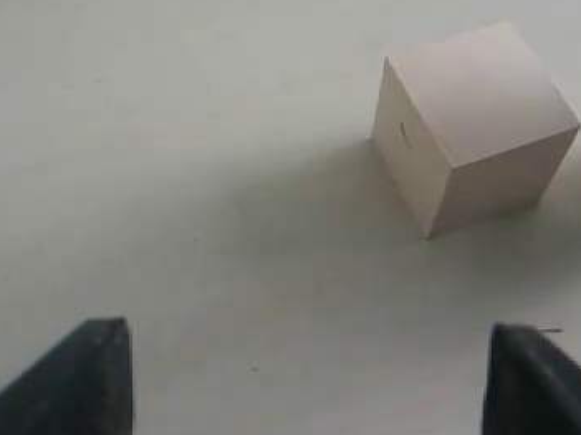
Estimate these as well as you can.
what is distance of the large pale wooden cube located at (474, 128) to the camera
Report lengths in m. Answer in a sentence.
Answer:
The large pale wooden cube located at (474, 128) has a depth from the camera of 0.422 m.
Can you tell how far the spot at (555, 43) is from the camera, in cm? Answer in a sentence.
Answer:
The distance from the camera to the spot at (555, 43) is 55.7 cm.
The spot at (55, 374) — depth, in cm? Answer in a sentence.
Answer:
The distance from the camera to the spot at (55, 374) is 9.8 cm.
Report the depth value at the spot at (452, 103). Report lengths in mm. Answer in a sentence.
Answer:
The range from the camera to the spot at (452, 103) is 430 mm.
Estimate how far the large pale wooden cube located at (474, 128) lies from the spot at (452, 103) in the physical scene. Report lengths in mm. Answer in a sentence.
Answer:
The spot at (452, 103) and the large pale wooden cube located at (474, 128) are 19 mm apart.
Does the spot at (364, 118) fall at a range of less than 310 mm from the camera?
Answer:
no
